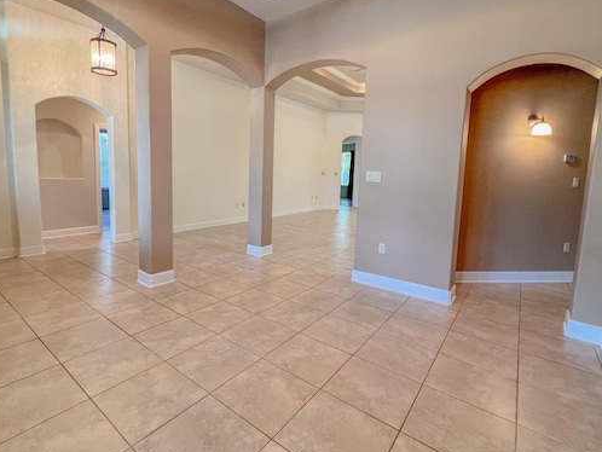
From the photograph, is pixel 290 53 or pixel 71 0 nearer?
pixel 71 0

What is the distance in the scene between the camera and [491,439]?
175 centimetres

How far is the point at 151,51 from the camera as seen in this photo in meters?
2.93

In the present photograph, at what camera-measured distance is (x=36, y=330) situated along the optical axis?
2.33 meters

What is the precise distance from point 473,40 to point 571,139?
1.92 m

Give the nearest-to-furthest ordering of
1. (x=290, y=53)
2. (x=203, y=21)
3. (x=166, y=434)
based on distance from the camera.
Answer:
(x=166, y=434) < (x=203, y=21) < (x=290, y=53)

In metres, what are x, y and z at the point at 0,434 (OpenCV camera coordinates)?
(-1.50, 1.04, 1.45)

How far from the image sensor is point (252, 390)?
191 centimetres

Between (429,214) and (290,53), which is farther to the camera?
(290,53)

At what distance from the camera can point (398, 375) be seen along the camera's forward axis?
2.19 meters

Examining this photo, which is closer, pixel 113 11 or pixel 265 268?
pixel 113 11

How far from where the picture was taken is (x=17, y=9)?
11.7 ft

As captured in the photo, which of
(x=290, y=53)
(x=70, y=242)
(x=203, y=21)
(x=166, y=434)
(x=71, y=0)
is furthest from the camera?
(x=70, y=242)

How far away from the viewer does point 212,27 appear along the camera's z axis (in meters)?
3.45

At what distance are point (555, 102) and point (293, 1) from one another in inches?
131

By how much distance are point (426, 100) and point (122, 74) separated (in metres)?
4.84

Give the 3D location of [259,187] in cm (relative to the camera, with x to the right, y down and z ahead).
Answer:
(-67, -60, 458)

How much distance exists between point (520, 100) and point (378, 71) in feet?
5.70

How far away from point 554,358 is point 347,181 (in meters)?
12.4

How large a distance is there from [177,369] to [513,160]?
13.9 ft

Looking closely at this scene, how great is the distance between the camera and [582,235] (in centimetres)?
281

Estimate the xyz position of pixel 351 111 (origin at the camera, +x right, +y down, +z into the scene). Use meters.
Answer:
(1.58, -3.79, 9.92)

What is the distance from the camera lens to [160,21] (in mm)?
2944
